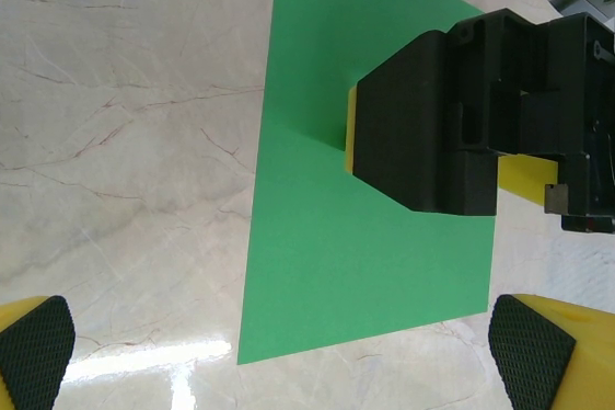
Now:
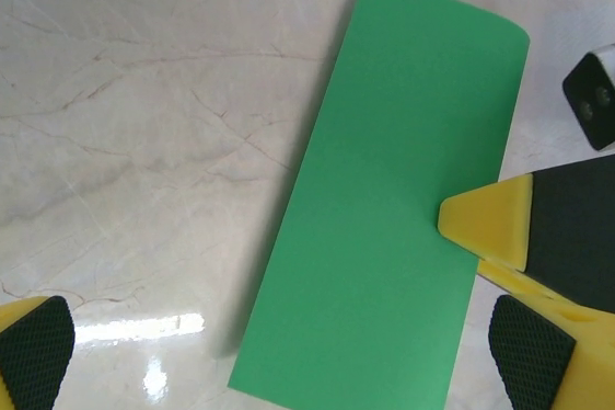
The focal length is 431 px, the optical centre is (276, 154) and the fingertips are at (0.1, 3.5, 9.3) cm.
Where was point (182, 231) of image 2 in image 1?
[196, 271]
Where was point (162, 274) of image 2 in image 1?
[178, 315]
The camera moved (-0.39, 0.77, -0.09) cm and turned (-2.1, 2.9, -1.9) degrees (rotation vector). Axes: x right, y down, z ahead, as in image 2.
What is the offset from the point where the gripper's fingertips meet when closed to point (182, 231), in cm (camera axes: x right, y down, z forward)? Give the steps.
Match in image 1: (196, 271)
Lens distortion: small
Corrected for the turn = (196, 271) rotated by (2.1, -2.9, 1.9) degrees = (170, 252)
Shift in y = 252 - 231 = 21 px
Pixels from centre = 252 - 154 = 98 px
Depth = (focal length × move down - pixels from centre × move ahead) / shift = (431 × 0.77 - 98 × (-0.09)) / 21 = (331.87 - (-8.82)) / 21 = 340.69 / 21 = 16.2 cm
Right of the camera = (x - centre x) × depth / focal length = (182 - 276) × 16.2 / 431 = -3.5 cm
Down from the camera = (y - centre y) × depth / focal length = (231 - 154) × 16.2 / 431 = 2.9 cm
Offset = (right, down, depth) - fingertips = (-3.5, 2.9, 16.2) - (0.1, 3.5, 9.3) = (-3.6, -0.6, 6.9) cm
If I closed now, would that point be between the fingertips? no
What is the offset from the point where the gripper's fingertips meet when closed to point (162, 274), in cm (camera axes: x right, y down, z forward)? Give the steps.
Match in image 1: (178, 315)
Lens distortion: small
Corrected for the turn = (178, 315) rotated by (2.1, -2.9, 1.9) degrees = (151, 296)
Shift in y = 296 - 274 = 22 px
Pixels from centre = 296 - 154 = 142 px
Depth = (focal length × move down - pixels from centre × move ahead) / shift = (431 × 0.77 - 142 × (-0.09)) / 22 = (331.87 - (-12.78)) / 22 = 344.65 / 22 = 15.7 cm
Right of the camera = (x - centre x) × depth / focal length = (162 - 276) × 15.7 / 431 = -4.2 cm
Down from the camera = (y - centre y) × depth / focal length = (274 - 154) × 15.7 / 431 = 4.4 cm
Offset = (right, down, depth) - fingertips = (-4.2, 4.4, 15.7) - (0.1, 3.5, 9.3) = (-4.3, 0.9, 6.4) cm
If I closed now, would that point be between the fingertips? no
